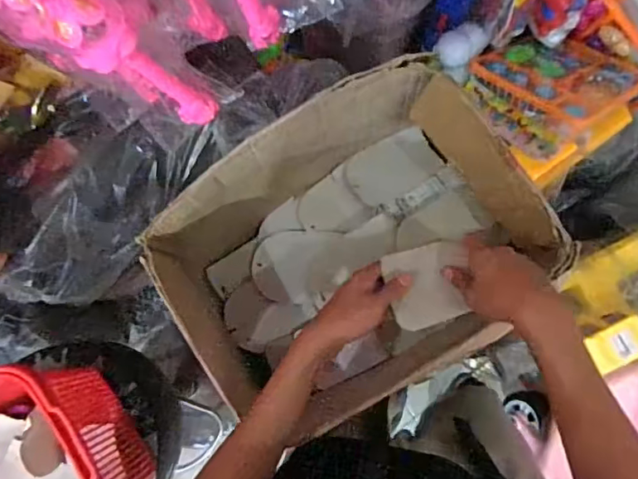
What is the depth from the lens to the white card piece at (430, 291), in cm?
63.2
